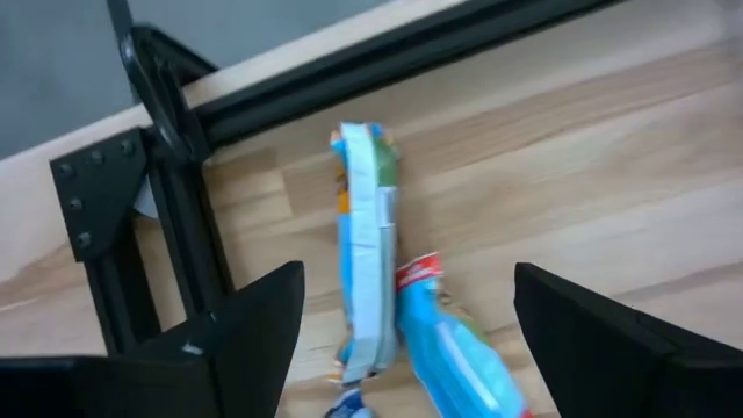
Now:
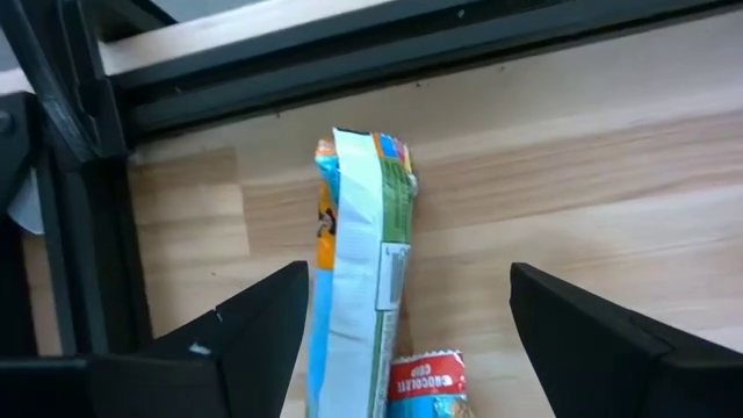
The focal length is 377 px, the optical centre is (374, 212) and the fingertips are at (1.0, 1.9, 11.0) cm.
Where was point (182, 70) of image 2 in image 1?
[236, 99]
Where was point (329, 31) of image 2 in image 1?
[323, 64]
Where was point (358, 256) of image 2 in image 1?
[364, 196]
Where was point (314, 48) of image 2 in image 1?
[316, 75]
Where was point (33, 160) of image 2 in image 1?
[148, 170]
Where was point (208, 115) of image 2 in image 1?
[253, 127]
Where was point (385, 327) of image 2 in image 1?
[386, 238]
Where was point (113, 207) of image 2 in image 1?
[198, 197]
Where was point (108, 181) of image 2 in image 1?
[193, 180]
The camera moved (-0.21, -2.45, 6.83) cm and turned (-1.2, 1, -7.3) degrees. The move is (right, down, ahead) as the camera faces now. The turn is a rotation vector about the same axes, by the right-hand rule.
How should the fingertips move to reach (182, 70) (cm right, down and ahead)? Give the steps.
Match in image 1: (236, 99)
Lens distortion: small
With the camera's turn undone = (236, 99) rotated by (1.2, -1, 7.3) degrees = (244, 72)
Parallax in x = 244 - 182 = 62 px
Pixels from centre = 244 - 374 = -130 px
Depth = (focal length * move right - pixels from centre * move ahead) / parallax = (377 * (-0.21) - (-130) * 6.83) / 62 = (-79.17 - (-887.9)) / 62 = 808.73 / 62 = 13.0 cm
Right of the camera = (x - centre x) * depth / focal length = (182 - 374) * 13.0 / 377 = -6.6 cm
Down from the camera = (y - centre y) * depth / focal length = (70 - 212) * 13.0 / 377 = -4.9 cm
Offset = (right, down, depth) - fingertips = (-6.6, -4.9, 13.0) - (1.0, 1.9, 11.0) = (-7.6, -6.8, 2.0) cm
Between the fingers? no
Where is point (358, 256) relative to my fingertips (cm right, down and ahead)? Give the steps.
Match in image 1: (364, 196)
Lens distortion: small
With the camera's turn undone = (364, 196) rotated by (1.2, -1, 7.3) degrees = (360, 187)
Parallax in y = 187 - 256 = -69 px
Pixels from centre = 187 - 212 = -25 px
Depth = (focal length * move down - pixels from centre * move ahead) / parallax = (377 * (-2.45) - (-25) * 6.83) / (-69) = (-923.65 - (-170.75)) / (-69) = -752.9 / (-69) = 10.9 cm
Right of the camera = (x - centre x) * depth / focal length = (358 - 374) * 10.9 / 377 = -0.5 cm
Down from the camera = (y - centre y) * depth / focal length = (256 - 212) * 10.9 / 377 = 1.3 cm
Offset = (right, down, depth) - fingertips = (-0.5, 1.3, 10.9) - (1.0, 1.9, 11.0) = (-1.5, -0.6, -0.1) cm
Between the fingers? yes
